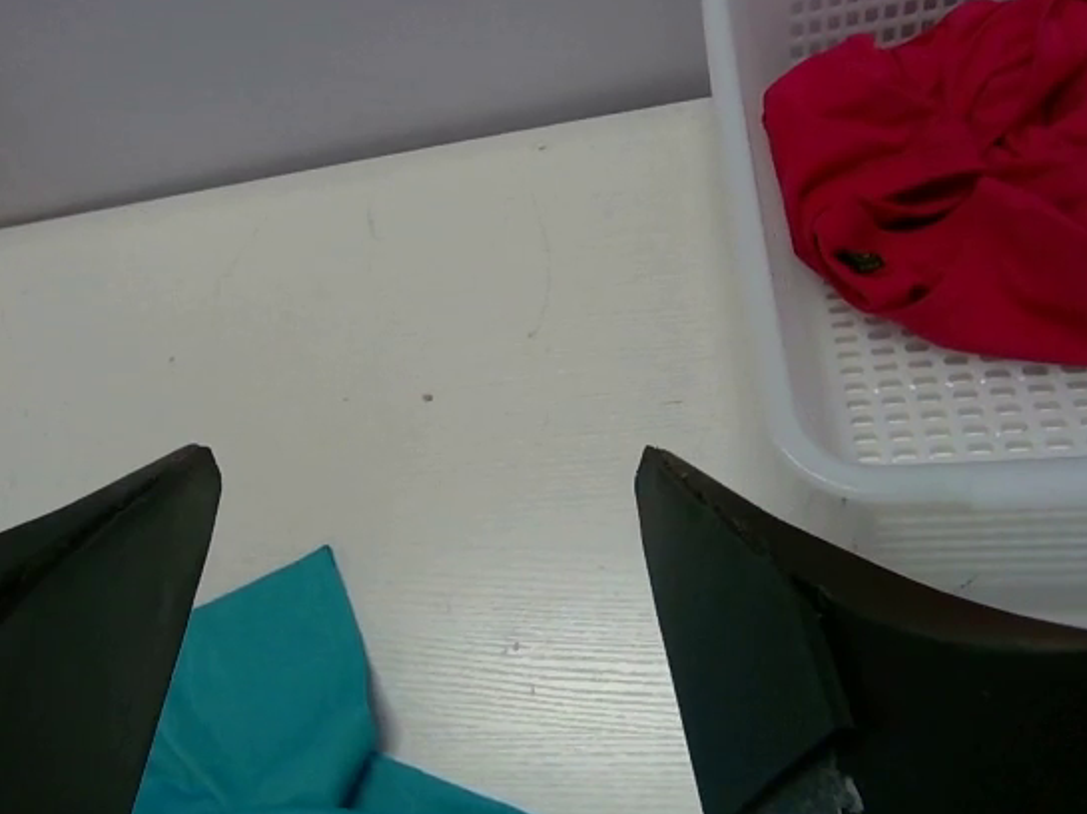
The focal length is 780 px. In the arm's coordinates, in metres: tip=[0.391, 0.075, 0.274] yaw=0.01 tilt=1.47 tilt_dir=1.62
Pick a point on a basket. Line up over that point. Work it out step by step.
Basket: pixel (886, 417)
Spot straight below the gripper: (622, 711)
Error right in the picture ≈ 0.144 m
Error up in the picture ≈ 0.128 m
Picture right, in the arm's axes = (cos(yaw), sin(yaw)) = (cos(0.01), sin(0.01)) = (1.000, 0.010)
Picture up, in the arm's axes = (-sin(yaw), cos(yaw)) = (-0.010, 1.000)
Move = error right * picture right + error up * picture up = 0.144 * (1.000, 0.010) + 0.128 * (-0.010, 1.000) = (0.143, 0.129) m
Target = tip + move = (0.391, 0.075) + (0.143, 0.129) = (0.534, 0.204) m
Length of the move = sqrt(0.143^2 + 0.129^2) = 0.193 m
Lined up already (within 0.02 m)? 0.193 >= 0.02, so no
